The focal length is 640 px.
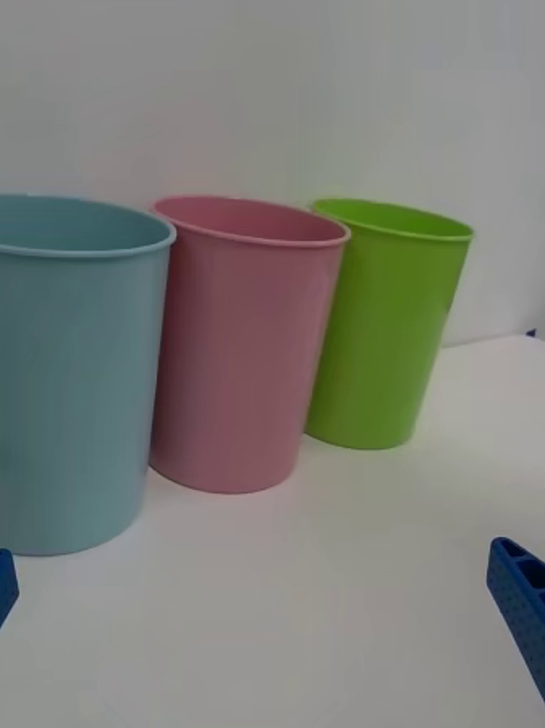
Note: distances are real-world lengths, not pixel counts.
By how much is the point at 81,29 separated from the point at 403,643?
0.488 metres

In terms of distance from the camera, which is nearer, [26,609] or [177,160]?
[26,609]

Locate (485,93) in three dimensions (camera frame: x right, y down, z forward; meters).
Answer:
(0.252, -0.320, 0.764)

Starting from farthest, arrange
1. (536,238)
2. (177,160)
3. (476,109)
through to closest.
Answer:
(536,238) → (476,109) → (177,160)

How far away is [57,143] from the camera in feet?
1.620

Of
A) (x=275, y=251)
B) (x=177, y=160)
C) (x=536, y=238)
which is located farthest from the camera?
(x=536, y=238)

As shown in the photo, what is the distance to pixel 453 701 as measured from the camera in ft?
1.197

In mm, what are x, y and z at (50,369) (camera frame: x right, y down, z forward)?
(-136, 4, 385)

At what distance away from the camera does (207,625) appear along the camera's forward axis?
401 millimetres

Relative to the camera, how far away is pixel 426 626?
420mm

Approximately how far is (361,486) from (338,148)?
1.135 feet

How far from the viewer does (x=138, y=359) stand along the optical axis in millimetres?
424

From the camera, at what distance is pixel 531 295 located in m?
1.031

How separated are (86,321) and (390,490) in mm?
333

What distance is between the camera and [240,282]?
46.5 centimetres

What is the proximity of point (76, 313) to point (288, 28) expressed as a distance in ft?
1.178

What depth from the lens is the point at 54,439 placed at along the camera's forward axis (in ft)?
1.332

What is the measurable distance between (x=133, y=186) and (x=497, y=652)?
0.452 metres

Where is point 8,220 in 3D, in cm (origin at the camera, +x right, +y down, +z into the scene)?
(-19.6, -10.6, 47.0)

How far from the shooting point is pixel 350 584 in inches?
17.88

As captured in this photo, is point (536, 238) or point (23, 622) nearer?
point (23, 622)

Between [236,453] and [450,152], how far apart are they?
1.548 ft

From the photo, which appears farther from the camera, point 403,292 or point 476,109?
point 476,109
